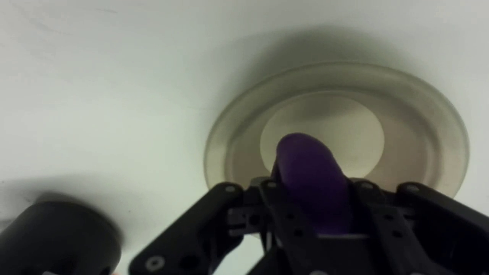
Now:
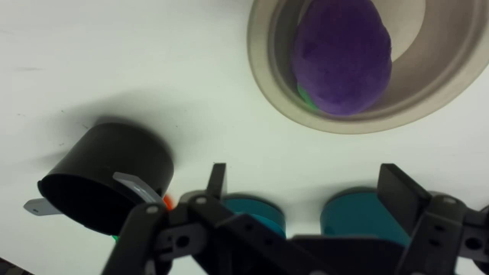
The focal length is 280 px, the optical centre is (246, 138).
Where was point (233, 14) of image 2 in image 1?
[194, 121]
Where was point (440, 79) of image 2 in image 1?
hidden
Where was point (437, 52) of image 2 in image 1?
[395, 187]
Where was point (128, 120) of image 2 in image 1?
[76, 199]
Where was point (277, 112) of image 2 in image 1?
hidden
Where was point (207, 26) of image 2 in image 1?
[167, 127]
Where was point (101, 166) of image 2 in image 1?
[28, 262]
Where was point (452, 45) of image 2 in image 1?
hidden
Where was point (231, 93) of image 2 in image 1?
[189, 188]
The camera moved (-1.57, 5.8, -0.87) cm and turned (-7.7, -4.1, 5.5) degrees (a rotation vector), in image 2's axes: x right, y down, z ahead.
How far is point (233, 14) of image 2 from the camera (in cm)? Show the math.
In image 1: (194, 121)
Lens distortion: small
Without the rotation = (194, 121) rotated by (7.7, 4.1, -5.5) degrees = (211, 87)
Shift in y = 87 - 14 = 73 px
Pixels from centre = 87 - 138 = -51 px
Depth = (focal length · move down - pixels from centre · move ahead) / shift = (280 · 5.8 - (-51) · (-0.87)) / 73 = (1624 - 44.37) / 73 = 1579.63 / 73 = 21.6 cm
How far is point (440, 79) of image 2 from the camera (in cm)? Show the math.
In image 1: hidden, so can't triangulate
Depth ≈ 20.0 cm
